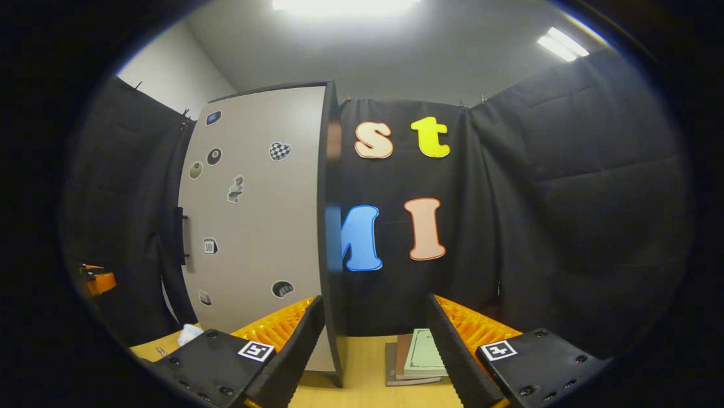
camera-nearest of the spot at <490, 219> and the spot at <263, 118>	spot at <263, 118>
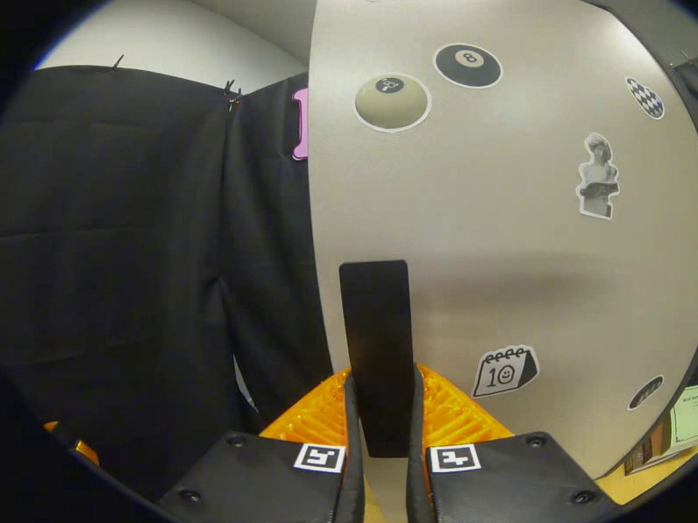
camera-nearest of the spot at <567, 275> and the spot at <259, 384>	spot at <567, 275>
